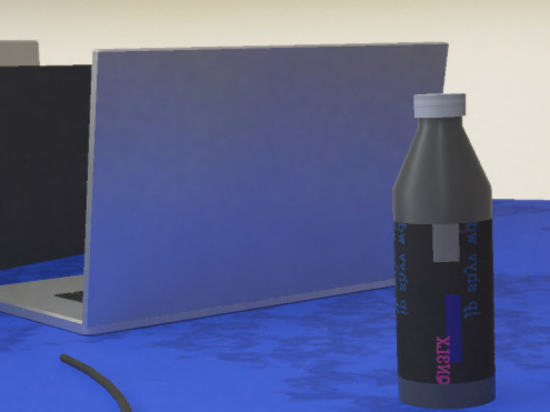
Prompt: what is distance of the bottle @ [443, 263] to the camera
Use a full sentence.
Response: Relative to the camera, the bottle @ [443, 263] sits at a depth of 75.0 cm.

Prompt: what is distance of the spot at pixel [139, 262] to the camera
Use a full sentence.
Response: Relative to the camera, the spot at pixel [139, 262] sits at a depth of 102.8 cm.

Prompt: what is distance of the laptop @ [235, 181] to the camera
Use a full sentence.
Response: Relative to the camera, the laptop @ [235, 181] sits at a depth of 106.2 cm.

